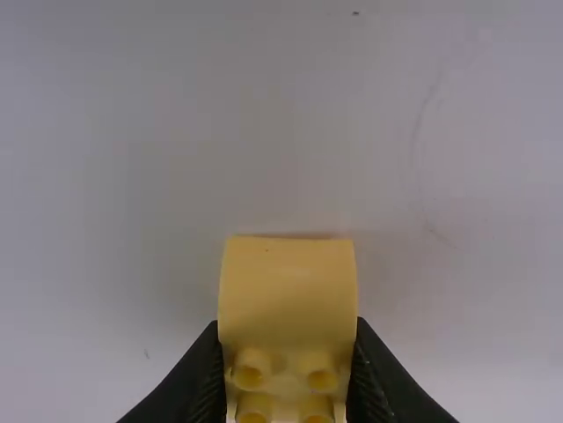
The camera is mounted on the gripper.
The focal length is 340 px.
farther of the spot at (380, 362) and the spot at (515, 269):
the spot at (515, 269)
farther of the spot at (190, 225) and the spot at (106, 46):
the spot at (190, 225)
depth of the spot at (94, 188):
0.079 m
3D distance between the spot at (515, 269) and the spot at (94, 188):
0.119 m
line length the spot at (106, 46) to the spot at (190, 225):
0.042 m
